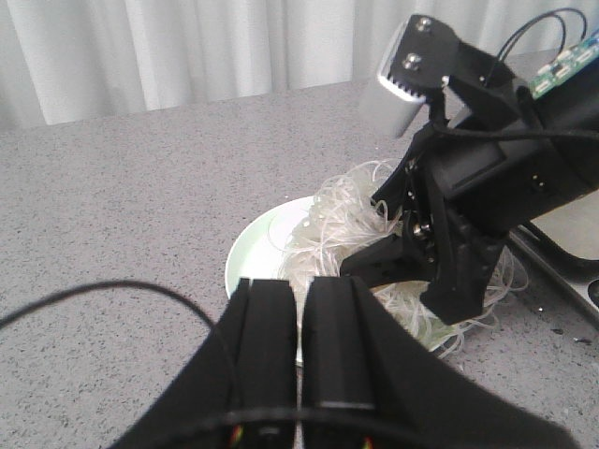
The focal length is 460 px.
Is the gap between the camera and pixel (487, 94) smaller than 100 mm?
no
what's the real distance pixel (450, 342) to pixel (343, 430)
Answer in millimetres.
270 mm
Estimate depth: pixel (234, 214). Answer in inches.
About 17 in.
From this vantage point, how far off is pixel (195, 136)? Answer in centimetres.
56 cm, roughly.
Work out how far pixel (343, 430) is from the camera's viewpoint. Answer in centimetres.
Estimated at 7 cm.
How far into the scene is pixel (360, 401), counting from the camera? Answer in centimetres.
Estimated at 8 cm.
